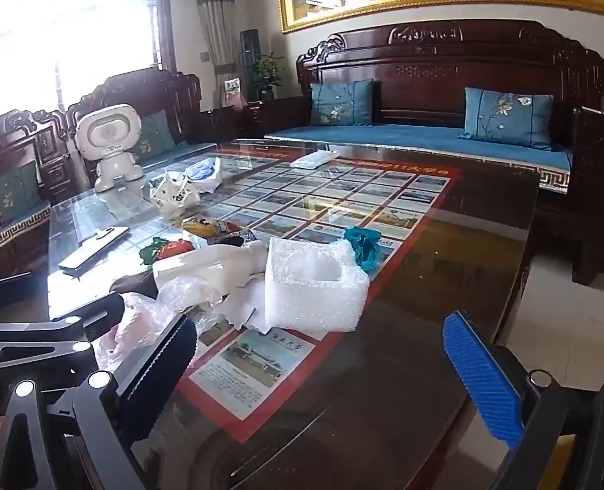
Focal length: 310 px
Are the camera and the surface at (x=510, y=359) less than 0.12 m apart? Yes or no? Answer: Yes.
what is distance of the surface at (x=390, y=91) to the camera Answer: Roughly 1.72 m.
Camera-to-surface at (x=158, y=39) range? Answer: Roughly 1.93 m.
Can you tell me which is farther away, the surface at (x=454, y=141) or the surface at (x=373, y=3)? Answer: The surface at (x=373, y=3).
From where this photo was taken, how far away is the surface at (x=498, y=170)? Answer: Roughly 0.64 m.
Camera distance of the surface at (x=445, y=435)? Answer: Roughly 0.17 m.
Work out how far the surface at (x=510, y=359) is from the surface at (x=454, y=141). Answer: Roughly 1.46 m.
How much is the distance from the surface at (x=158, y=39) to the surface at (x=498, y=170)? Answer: Roughly 2.61 m.
